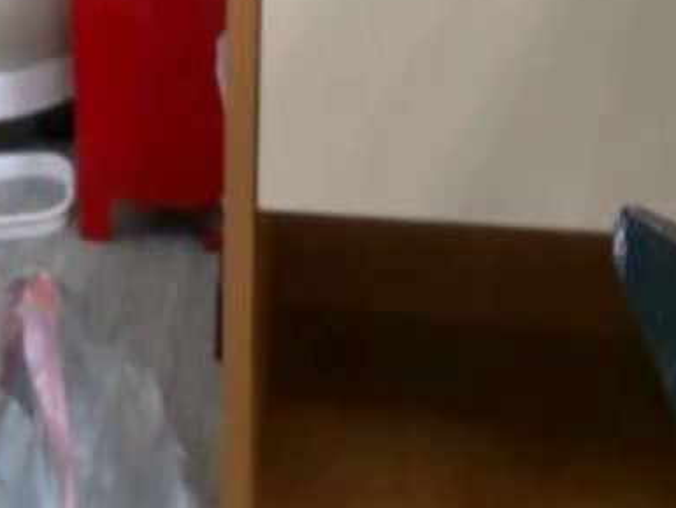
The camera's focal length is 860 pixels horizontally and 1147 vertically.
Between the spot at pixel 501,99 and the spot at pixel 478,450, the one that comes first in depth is the spot at pixel 501,99.
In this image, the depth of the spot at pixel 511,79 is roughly 0.338 m.
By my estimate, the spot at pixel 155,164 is 0.869 m from the camera.
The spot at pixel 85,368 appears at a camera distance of 0.503 m.
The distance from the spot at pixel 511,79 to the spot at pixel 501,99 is 0.007 m.
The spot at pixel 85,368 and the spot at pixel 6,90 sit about 0.538 m from each other.
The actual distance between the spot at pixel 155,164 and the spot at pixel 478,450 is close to 0.421 m.
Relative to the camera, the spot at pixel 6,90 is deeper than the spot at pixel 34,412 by 0.488 m.
